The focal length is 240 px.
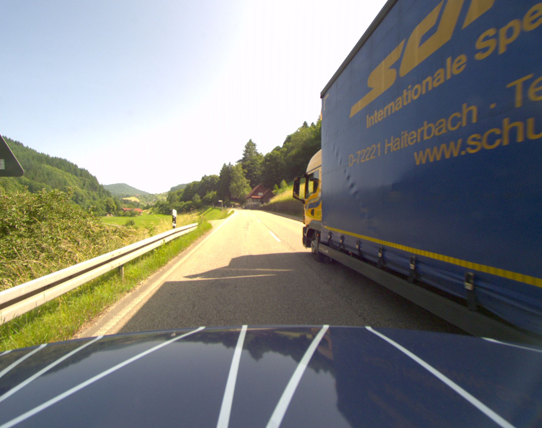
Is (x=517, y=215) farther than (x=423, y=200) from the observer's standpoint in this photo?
No

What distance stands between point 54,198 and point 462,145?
916 centimetres

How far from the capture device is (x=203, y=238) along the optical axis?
1144cm

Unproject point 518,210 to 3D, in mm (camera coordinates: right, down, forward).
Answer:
(1524, -26, 1687)

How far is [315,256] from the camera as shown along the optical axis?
6.40 metres

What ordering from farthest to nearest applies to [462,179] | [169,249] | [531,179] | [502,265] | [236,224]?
[236,224] > [169,249] > [462,179] > [502,265] > [531,179]

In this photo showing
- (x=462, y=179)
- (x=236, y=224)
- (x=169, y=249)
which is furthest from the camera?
(x=236, y=224)

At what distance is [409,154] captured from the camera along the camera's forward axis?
2.64 meters

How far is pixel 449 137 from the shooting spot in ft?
7.18

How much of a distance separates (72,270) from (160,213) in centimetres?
338

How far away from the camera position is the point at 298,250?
8.82m

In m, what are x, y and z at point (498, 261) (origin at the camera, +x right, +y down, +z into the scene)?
(1.50, 0.31, 1.82)

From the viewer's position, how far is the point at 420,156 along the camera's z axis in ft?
8.19

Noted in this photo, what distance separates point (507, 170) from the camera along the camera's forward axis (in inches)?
69.3

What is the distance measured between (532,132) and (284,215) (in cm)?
3224

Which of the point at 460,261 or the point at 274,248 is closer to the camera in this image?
the point at 460,261

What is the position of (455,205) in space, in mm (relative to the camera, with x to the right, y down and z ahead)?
(1458, -68, 2115)

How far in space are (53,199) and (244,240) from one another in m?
7.02

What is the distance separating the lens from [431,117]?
7.68 feet

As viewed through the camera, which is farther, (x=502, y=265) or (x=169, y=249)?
(x=169, y=249)

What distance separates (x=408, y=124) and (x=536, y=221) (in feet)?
4.66

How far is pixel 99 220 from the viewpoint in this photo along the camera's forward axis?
23.5 feet

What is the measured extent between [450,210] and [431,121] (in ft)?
2.77
